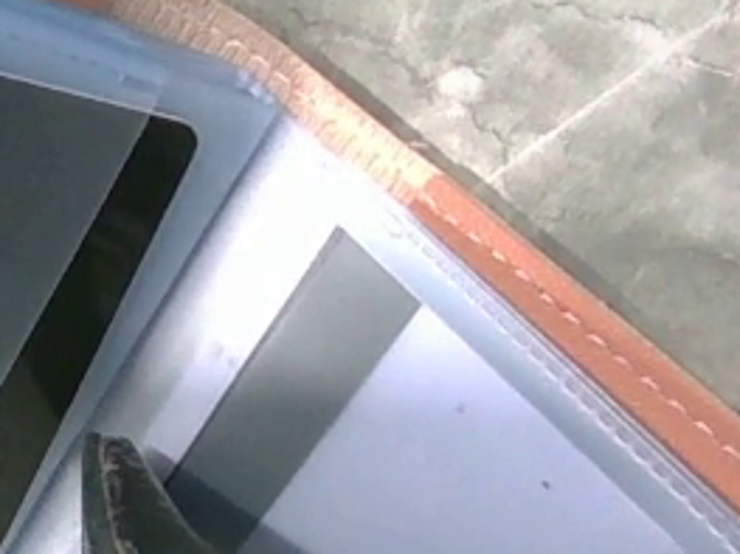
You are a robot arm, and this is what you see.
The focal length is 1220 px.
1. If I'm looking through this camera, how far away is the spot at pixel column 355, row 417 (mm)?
Approximately 134 mm
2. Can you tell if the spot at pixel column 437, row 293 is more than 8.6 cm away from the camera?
Yes
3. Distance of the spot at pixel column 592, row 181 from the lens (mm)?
Approximately 124 mm
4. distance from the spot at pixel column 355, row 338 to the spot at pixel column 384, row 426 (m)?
Approximately 0.010 m
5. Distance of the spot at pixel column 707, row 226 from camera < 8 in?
Yes
